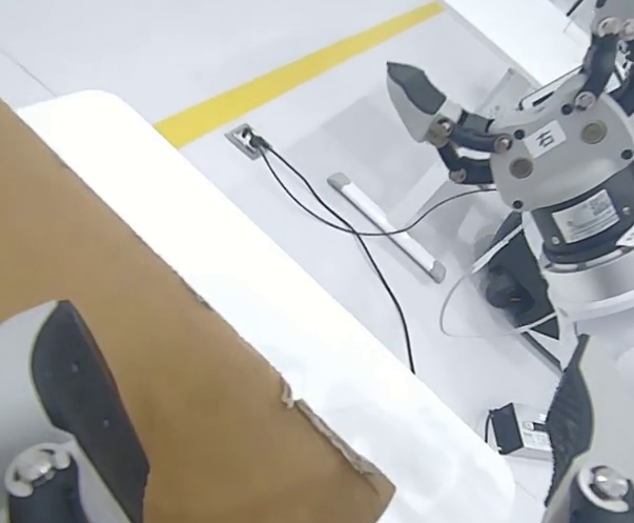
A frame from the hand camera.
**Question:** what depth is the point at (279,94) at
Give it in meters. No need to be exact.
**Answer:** About 1.9 m.

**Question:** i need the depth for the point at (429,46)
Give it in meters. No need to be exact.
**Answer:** About 2.9 m.

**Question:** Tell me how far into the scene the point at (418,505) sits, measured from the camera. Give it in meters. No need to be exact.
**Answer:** About 0.4 m.

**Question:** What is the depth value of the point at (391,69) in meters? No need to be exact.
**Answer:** About 0.3 m.

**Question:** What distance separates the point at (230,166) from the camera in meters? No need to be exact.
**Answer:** About 1.5 m.

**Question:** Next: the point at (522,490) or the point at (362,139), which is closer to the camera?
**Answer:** The point at (522,490).

